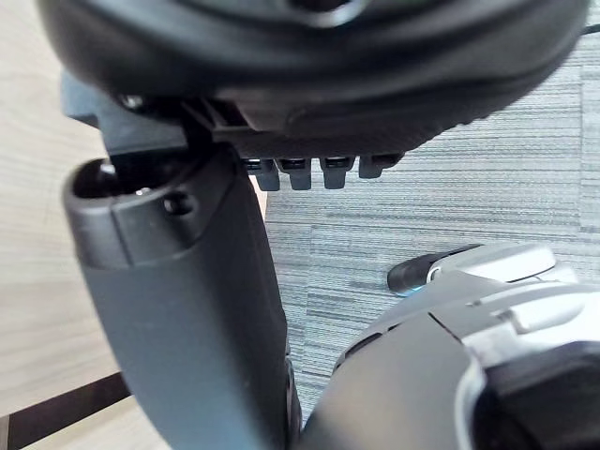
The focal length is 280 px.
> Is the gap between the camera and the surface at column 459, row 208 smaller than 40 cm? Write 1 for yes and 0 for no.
0
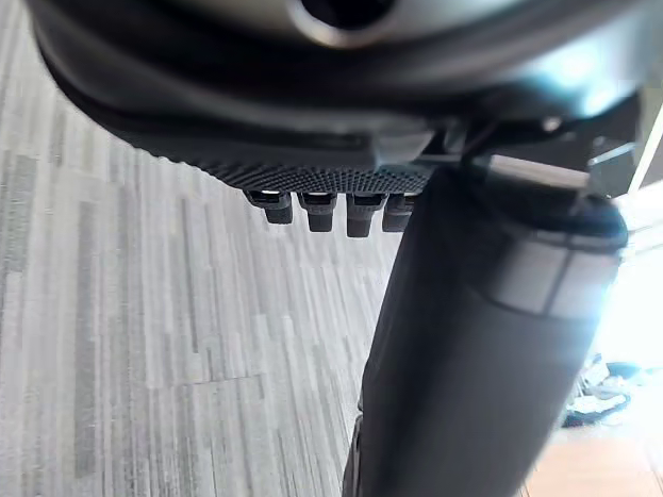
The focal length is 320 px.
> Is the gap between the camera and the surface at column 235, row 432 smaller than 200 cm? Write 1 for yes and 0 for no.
1
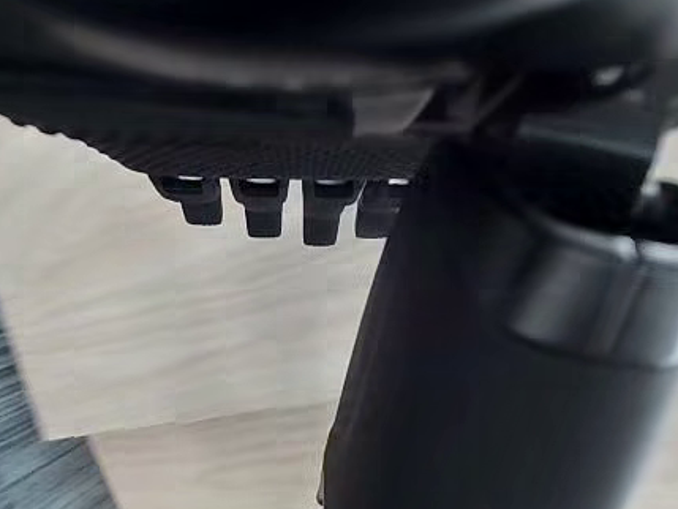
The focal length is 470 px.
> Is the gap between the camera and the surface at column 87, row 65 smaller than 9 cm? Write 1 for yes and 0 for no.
1
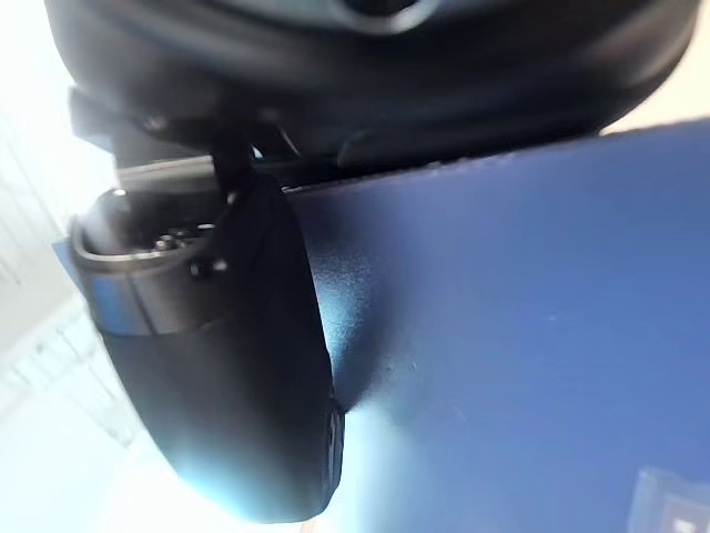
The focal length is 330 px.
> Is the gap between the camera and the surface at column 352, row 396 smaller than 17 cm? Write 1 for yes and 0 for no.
1
